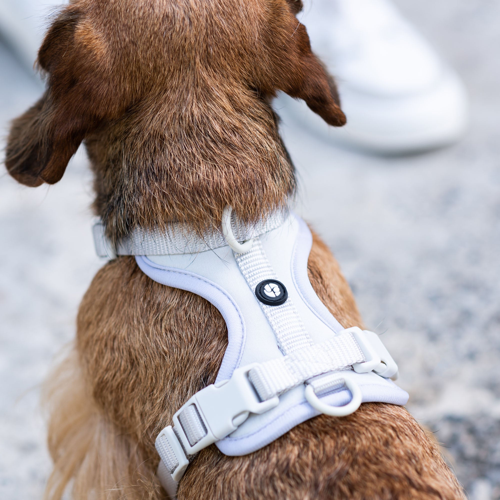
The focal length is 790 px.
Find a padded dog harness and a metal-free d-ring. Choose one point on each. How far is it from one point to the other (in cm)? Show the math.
Padded dog harness: pixel (261, 337), depth: about 45.9 cm
Metal-free d-ring: pixel (336, 409), depth: about 42.9 cm
Offset across the image: about 5.4 cm
Depth offset = 45.9 - 42.9 = 3.0 cm
Straight-line distance = sqrt(offset across the image^2 + depth offset^2) = sqrt(5.4^2 + 3.0^2) = 6.2 cm
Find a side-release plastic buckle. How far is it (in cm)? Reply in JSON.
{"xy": [224, 409], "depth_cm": 44.1}
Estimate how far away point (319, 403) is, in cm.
42.9
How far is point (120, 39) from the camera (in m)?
0.471
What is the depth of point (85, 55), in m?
0.470
